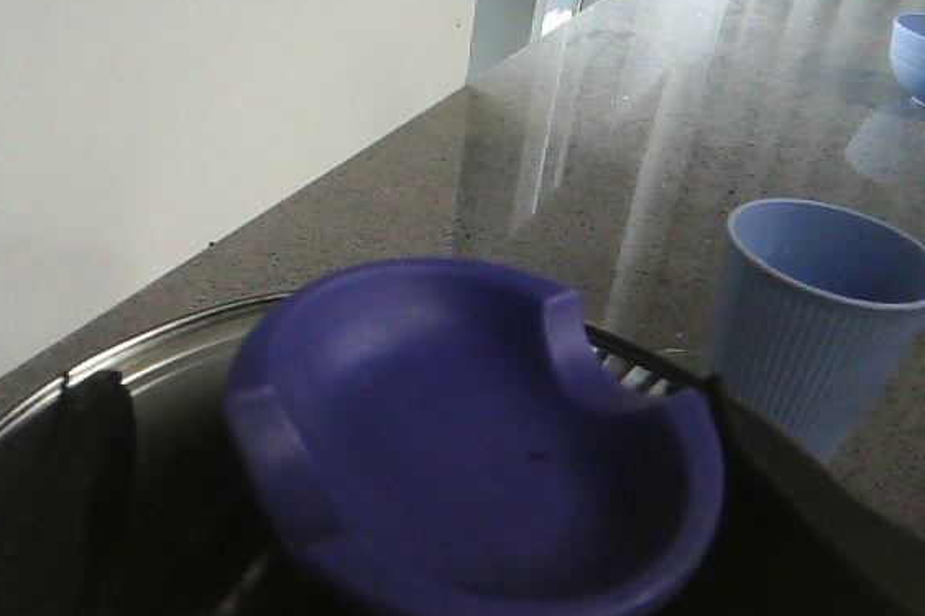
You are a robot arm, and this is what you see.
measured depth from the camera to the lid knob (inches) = 4.4
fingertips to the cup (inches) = 10.1
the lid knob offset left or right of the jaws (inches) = right by 0.4
